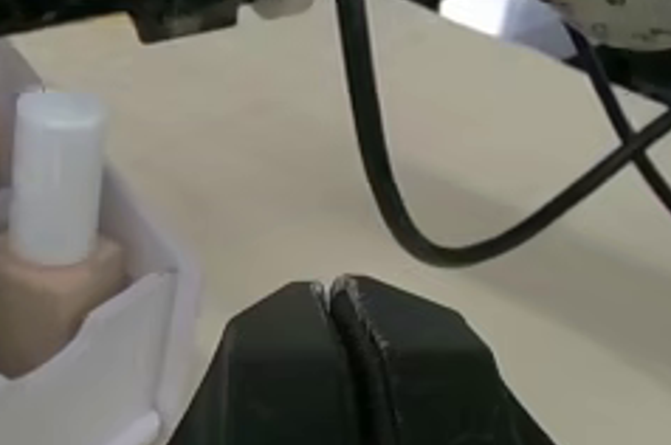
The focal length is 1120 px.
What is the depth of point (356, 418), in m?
0.07
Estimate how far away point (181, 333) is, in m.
0.34
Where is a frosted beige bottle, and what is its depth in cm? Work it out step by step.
Position in the image: (49, 268)
Opposite edges: (53, 354), (61, 93)
Apparent size = sqrt((61 - 53)^2 + (354 - 93)^2) = 261 px
Physical size ≈ 7.3 cm
Depth = focal length * physical size / apparent size = 1120 * 7.3 / 261 = 31.3 cm
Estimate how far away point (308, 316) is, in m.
0.09
